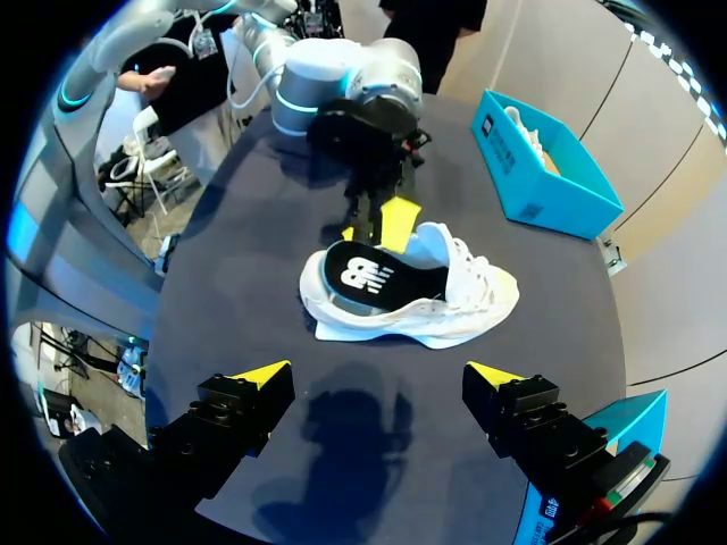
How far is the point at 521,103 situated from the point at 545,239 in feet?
1.373

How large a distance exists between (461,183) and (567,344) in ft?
1.247

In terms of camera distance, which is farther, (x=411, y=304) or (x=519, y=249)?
(x=519, y=249)

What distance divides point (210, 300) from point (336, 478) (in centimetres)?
31.5

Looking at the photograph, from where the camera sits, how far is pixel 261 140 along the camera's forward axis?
47.4 cm

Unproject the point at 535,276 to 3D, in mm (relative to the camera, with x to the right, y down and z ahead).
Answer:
(285, -5, 371)

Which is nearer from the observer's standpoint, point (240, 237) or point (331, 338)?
point (331, 338)

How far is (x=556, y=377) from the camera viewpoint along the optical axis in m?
0.296

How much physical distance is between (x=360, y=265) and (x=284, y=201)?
0.253 m

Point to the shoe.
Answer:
(456,301)

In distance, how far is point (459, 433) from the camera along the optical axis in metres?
0.260

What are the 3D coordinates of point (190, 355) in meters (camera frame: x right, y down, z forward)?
(-0.287, 0.116, 0.265)

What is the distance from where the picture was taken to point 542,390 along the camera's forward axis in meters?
0.062

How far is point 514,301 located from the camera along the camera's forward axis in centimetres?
29.1

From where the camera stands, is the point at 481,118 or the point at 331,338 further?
the point at 481,118

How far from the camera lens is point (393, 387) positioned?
0.282 metres

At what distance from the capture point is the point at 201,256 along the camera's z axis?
1.092ft

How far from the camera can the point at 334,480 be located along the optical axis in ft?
0.727
